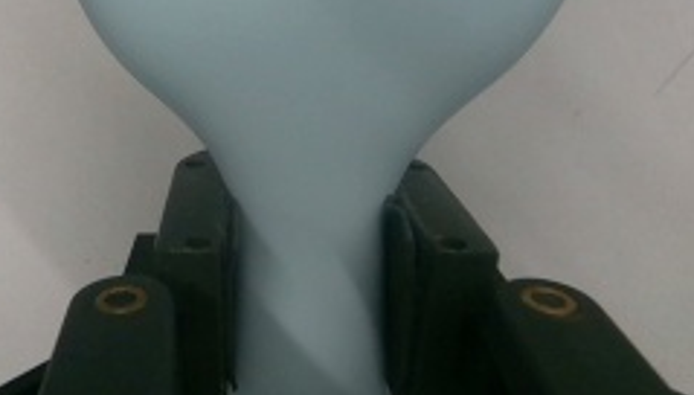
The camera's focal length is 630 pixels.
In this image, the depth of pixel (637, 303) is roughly 16 cm.
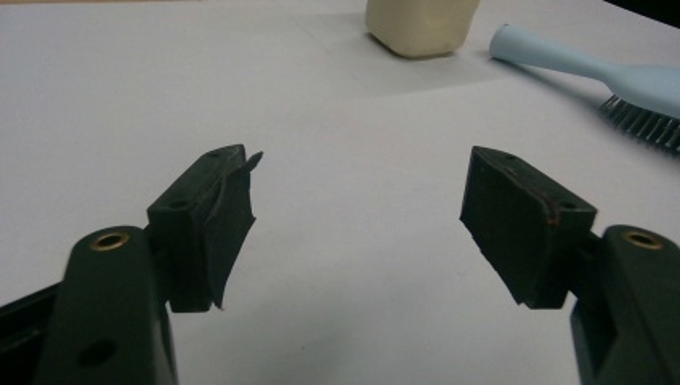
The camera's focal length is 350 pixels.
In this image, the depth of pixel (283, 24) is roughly 35 cm.
